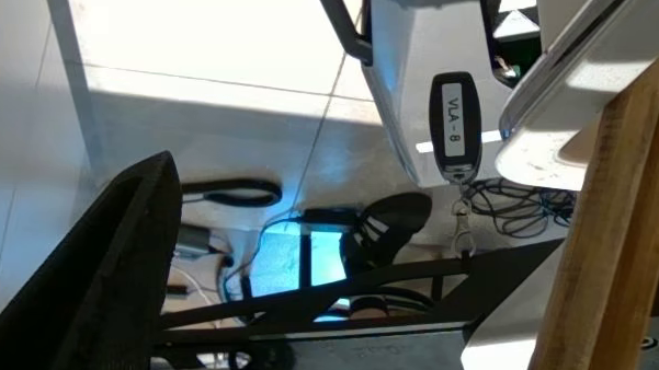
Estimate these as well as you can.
Range to the point at (229,62)? -> That's 1.06 meters.
In this picture, how far from the camera is the point at (223,128)? -> Estimated at 1.20 meters.
Quick one: the point at (147,23) or the point at (296,153), which is farther out from the camera? -> The more distant is the point at (296,153).
How far off is the point at (351,229) from whoever took this picture? -> It's 1.45 meters away.
What's the depth of the point at (354,232) in this frame? -> Maybe 1.44 meters.
Can you tell how far the point at (246,211) is from the camera? -> About 1.42 meters.
Please estimate how far the point at (229,62) lies from the point at (246,211). -> Straight line: 0.43 meters.
